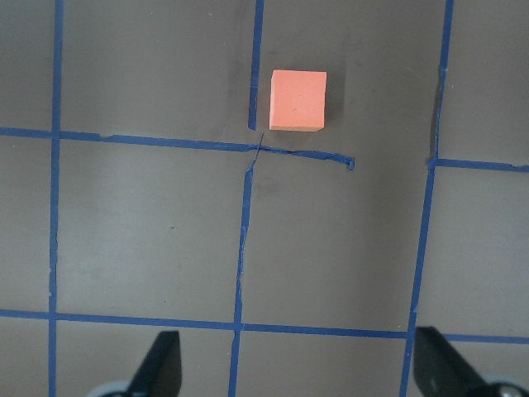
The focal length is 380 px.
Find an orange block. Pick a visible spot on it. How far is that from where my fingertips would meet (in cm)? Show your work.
Where the fingertips would meet: at (294, 338), depth ≈ 16.0 cm
Orange block: at (298, 91), depth ≈ 42.3 cm
Ahead = object depth - fingertip depth = 42.3 - 16.0 = 26.3 cm
Right of the fingertips ≈ 2.4 cm
Down from the fingertips ≈ -17.7 cm
Total distance = √(ahead² + right² + down²) = √(26.3² + 2.4² + (-17.7)²) = 31.8 cm
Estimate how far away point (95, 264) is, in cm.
49.8
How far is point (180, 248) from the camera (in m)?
0.50
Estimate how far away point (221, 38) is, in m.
0.47
